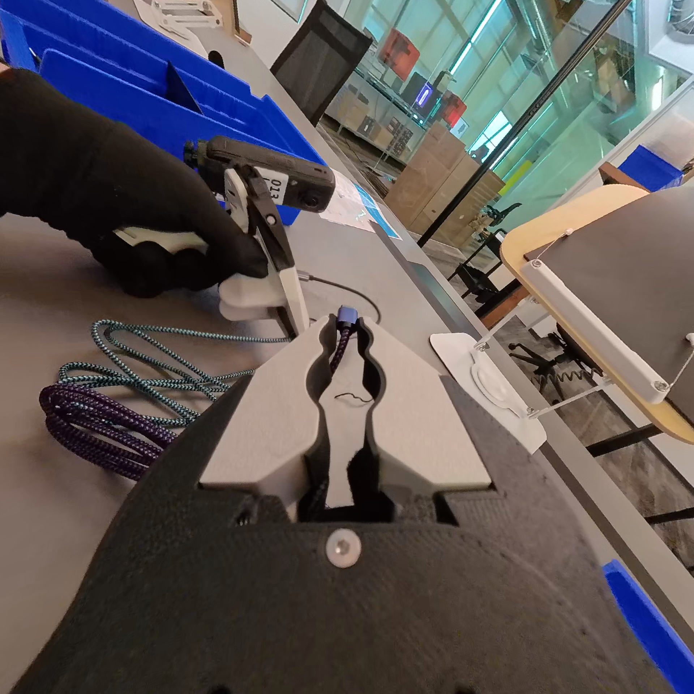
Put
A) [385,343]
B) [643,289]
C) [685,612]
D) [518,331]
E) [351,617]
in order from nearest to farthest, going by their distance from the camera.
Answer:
1. [351,617]
2. [385,343]
3. [643,289]
4. [685,612]
5. [518,331]

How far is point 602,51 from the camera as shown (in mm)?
3303

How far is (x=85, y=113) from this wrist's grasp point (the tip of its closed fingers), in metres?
0.208

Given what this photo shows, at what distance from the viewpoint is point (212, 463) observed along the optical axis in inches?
2.63

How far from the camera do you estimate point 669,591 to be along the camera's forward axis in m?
0.409

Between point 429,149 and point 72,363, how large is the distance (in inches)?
151.14

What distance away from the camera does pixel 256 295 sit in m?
0.227

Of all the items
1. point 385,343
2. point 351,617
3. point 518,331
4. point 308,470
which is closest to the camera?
point 351,617

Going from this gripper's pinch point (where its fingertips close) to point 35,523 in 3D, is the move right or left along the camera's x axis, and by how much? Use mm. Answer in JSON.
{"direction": "left", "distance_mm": 149}

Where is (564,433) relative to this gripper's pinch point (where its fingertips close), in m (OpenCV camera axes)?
(0.408, 0.178, 0.395)

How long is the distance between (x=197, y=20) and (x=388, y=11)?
16.679 feet

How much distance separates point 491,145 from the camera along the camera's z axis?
455.7 centimetres

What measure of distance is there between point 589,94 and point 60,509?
18.367ft

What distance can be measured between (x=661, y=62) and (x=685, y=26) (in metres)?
0.551

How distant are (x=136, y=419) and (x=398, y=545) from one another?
176 mm

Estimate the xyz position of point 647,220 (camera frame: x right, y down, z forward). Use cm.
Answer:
(42.1, -17.7, 40.8)

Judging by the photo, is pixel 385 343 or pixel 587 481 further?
pixel 587 481

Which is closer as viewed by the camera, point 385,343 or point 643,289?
point 385,343

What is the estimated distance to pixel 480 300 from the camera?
2.111 meters

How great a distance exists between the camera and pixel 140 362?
0.692ft

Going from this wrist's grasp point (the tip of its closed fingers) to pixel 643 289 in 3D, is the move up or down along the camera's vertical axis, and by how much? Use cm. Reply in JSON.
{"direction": "up", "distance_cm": 5.8}

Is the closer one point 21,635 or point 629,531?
point 21,635

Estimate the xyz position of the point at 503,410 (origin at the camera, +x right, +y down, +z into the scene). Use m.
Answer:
(0.250, 0.101, 0.466)

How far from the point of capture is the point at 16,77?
0.162 metres

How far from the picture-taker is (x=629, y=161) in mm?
1272

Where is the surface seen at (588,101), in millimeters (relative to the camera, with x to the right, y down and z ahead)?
(2962, -3011, 3575)

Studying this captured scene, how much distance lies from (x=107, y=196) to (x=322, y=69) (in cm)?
163.0
